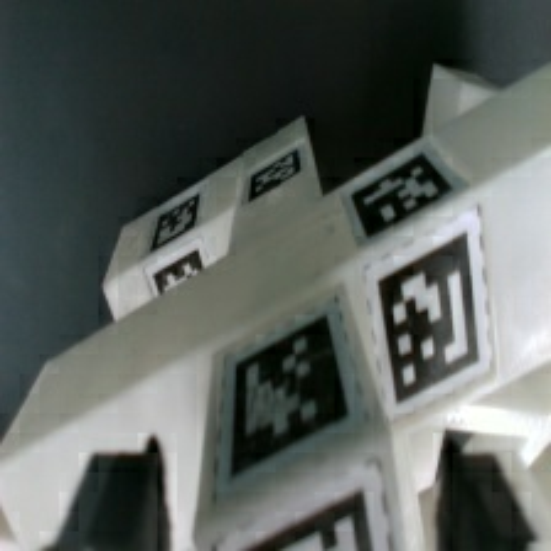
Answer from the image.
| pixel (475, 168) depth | 8.9 centimeters |
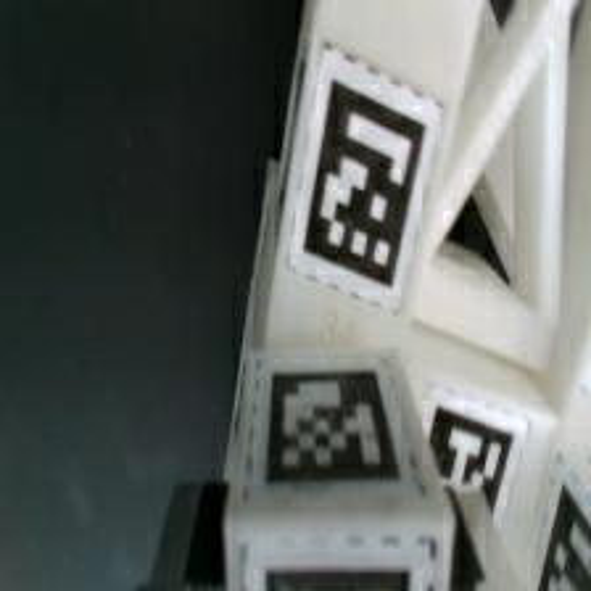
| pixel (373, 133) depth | 7.7 centimeters |
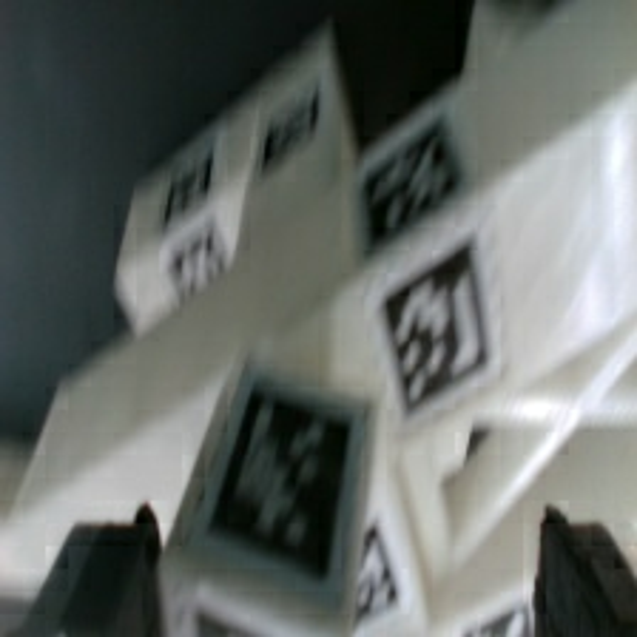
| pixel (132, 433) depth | 10.2 centimeters |
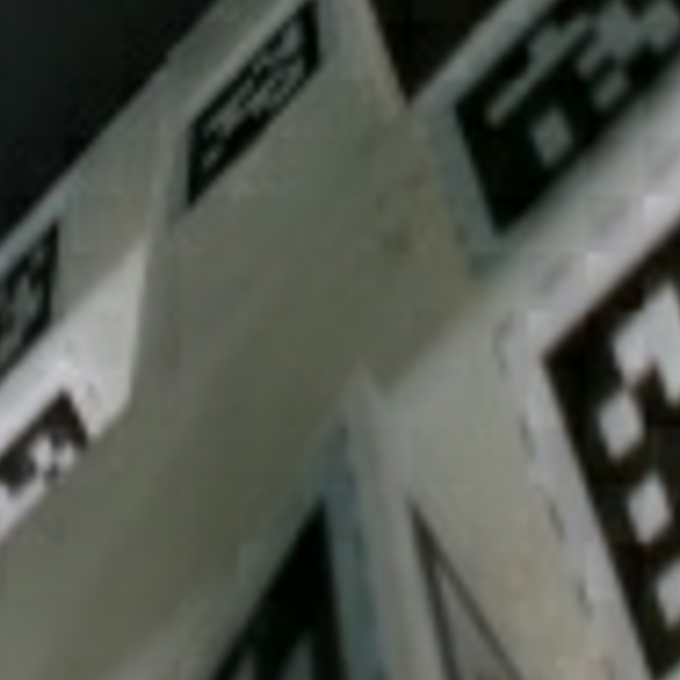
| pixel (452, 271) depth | 8.8 centimeters |
